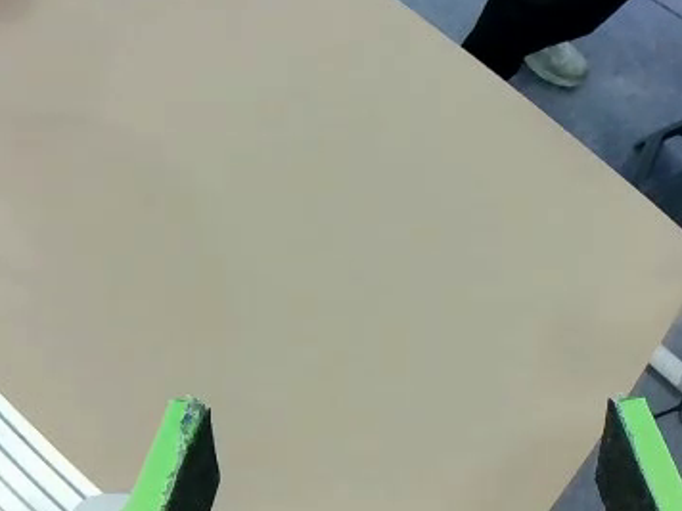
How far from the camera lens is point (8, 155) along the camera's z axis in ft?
2.233

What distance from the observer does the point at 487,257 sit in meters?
0.698

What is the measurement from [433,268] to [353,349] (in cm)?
11.4

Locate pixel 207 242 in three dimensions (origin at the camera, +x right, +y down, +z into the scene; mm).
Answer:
(-132, -13, 679)

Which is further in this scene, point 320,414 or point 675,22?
point 675,22

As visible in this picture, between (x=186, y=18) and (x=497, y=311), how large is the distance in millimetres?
460

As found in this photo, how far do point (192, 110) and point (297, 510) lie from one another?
41.7 centimetres

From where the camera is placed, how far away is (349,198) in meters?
0.699

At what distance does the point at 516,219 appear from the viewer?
70.9cm

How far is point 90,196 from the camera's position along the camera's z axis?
26.76 inches

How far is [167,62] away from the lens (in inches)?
28.15

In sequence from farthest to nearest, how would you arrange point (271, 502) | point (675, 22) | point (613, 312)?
point (675, 22) → point (613, 312) → point (271, 502)

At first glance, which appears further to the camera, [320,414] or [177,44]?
[177,44]

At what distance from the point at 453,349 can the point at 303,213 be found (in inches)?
7.91

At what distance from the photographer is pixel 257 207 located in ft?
2.265

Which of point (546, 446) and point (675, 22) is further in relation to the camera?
point (675, 22)

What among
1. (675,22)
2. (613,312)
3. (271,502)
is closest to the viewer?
(271,502)

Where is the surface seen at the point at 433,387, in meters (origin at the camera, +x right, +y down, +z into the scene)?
(0.090, 0.130, 0.668)

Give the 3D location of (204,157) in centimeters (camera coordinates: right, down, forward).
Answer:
(-14.0, -9.9, 69.6)

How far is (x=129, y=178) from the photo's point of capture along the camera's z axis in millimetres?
686

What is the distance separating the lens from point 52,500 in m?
0.750

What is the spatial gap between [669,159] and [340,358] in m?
1.381

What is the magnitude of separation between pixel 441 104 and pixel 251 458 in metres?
0.415
